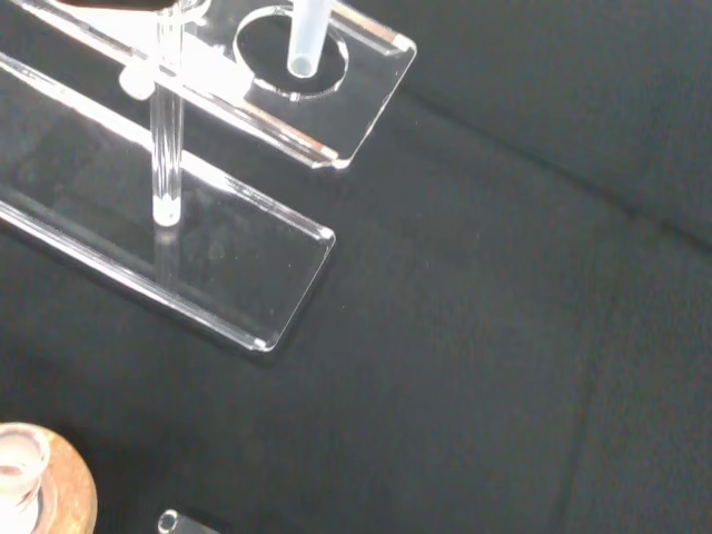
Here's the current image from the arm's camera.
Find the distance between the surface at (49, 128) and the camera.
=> 44.2cm or so.
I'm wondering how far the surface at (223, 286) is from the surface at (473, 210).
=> About 19.4cm apart.
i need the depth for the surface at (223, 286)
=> Depth: 42.4cm.
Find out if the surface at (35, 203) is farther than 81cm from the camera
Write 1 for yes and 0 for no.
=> 0
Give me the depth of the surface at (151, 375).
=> Around 38.9cm.
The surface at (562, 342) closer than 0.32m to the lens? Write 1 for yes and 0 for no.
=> 0
